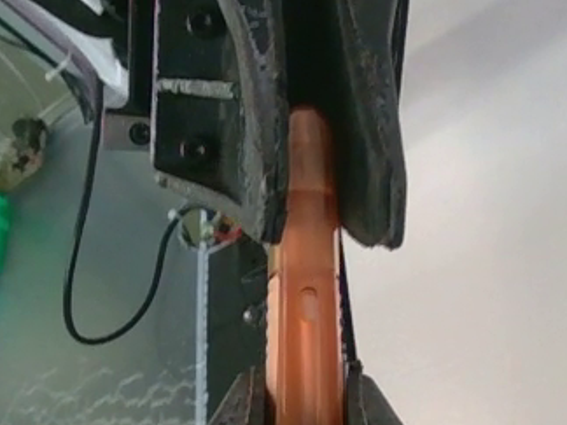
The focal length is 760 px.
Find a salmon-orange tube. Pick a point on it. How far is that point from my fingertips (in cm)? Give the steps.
Where the fingertips would meet: at (309, 386), depth ≈ 14.9 cm
Salmon-orange tube: at (303, 310), depth ≈ 12.7 cm
Ahead = object depth − fingertip depth = 12.7 − 14.9 = -2.2 cm
Right of the fingertips ≈ -0.1 cm
Down from the fingertips ≈ -1.5 cm
Straight-line distance = √(ahead² + right² + down²) = √((-2.2)² + (-0.1)² + (-1.5)²) = 2.7 cm
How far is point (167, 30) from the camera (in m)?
0.178
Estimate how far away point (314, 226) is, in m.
0.133
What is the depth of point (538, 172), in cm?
46.5
